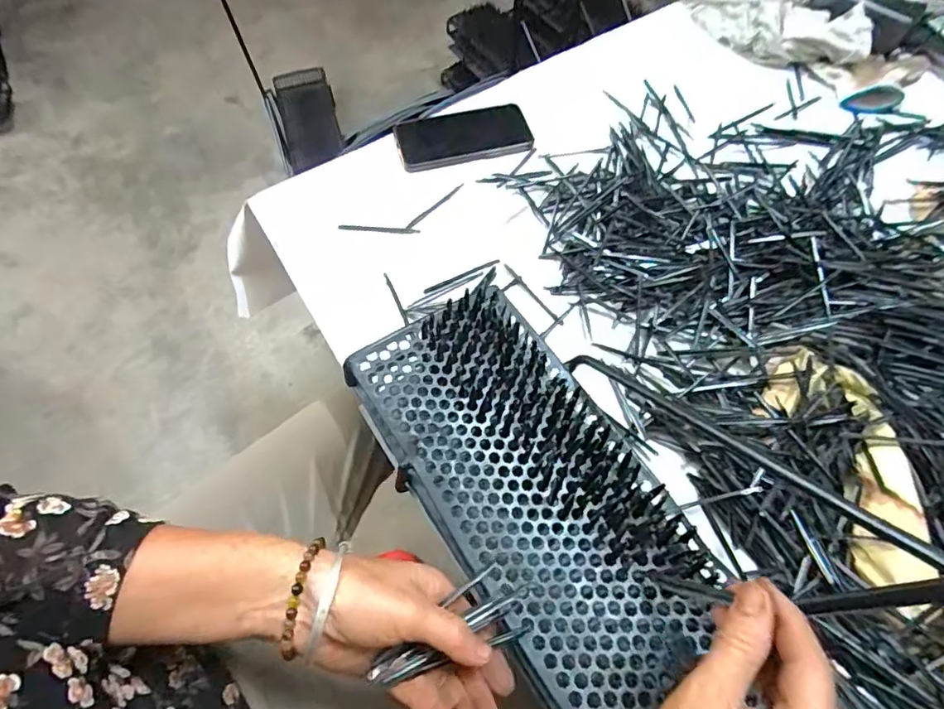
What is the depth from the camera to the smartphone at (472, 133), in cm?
62.6
